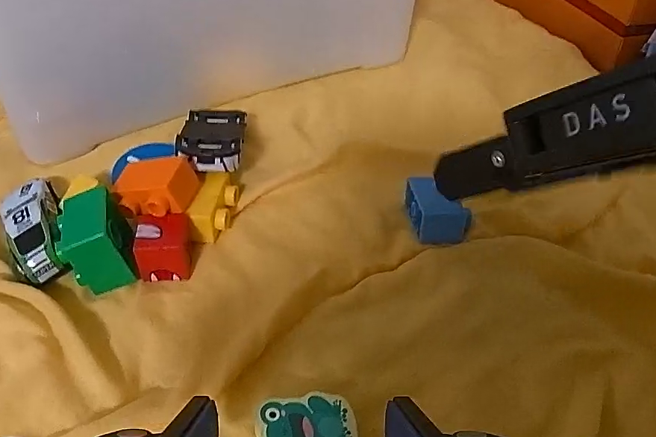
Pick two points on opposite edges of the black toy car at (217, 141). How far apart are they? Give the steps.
Physical size ≈ 3.1 cm
Edges: (176, 140), (244, 142)
Apparent size = √((244 - 176)² + (142 - 140)²) = 68 px
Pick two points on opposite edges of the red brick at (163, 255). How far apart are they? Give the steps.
Physical size ≈ 2.6 cm
Edges: (161, 215), (165, 280)
Apparent size = √((165 - 161)² + (280 - 215)²) = 65 px
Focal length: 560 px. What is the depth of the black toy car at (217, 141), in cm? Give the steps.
Depth = focal length · physical size / apparent size = 560 · 3.1 / 68 = 25.5 cm
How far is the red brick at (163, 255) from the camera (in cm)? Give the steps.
Depth = focal length · physical size / apparent size = 560 · 2.6 / 65 = 22.4 cm
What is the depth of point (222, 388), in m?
0.191
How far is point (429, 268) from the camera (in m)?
0.221
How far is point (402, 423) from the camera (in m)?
0.124
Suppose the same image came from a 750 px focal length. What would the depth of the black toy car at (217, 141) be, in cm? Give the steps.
Depth = focal length · physical size / apparent size = 750 · 3.1 / 68 = 34.2 cm
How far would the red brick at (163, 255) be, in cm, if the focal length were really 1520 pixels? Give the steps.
Depth = focal length · physical size / apparent size = 1520 · 2.6 / 65 = 60.8 cm
